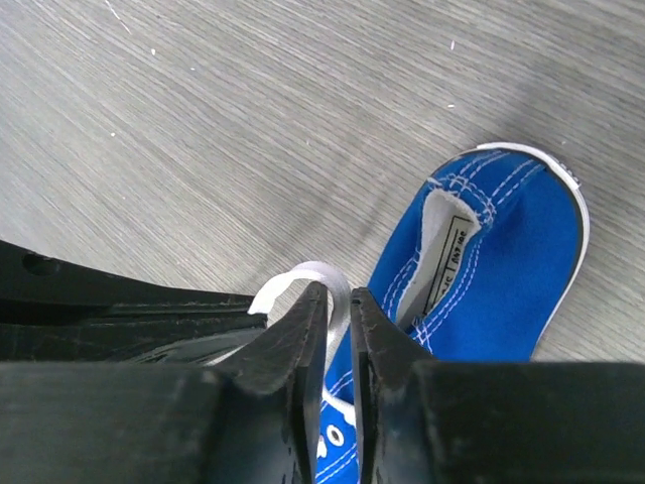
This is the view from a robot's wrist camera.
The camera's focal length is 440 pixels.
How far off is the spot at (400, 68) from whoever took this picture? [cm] Approximately 19.5 cm
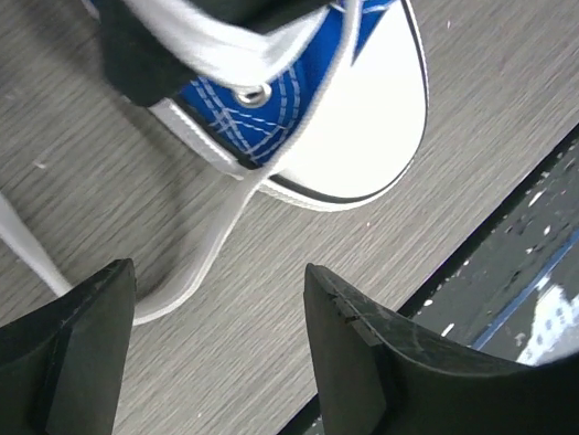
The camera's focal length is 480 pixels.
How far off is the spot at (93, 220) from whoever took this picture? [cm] Approximately 15.8 cm
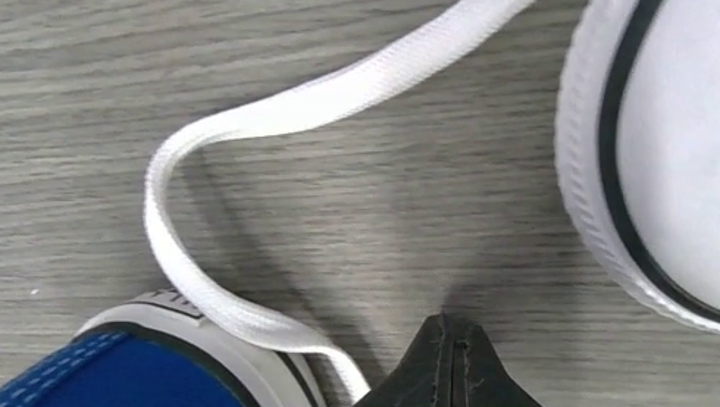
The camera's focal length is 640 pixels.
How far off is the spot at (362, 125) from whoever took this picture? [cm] Approximately 14.4 cm
